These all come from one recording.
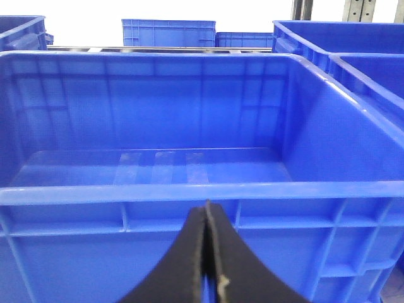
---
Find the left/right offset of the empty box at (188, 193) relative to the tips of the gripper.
1.0 cm to the left.
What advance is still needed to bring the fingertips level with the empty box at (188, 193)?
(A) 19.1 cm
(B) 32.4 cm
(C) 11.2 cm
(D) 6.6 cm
D
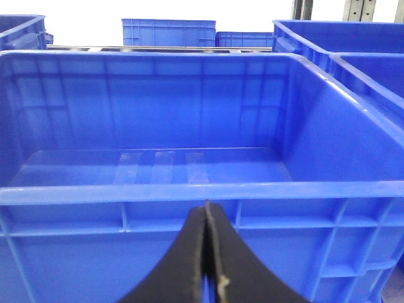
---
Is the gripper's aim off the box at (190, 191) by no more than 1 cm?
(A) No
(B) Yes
A
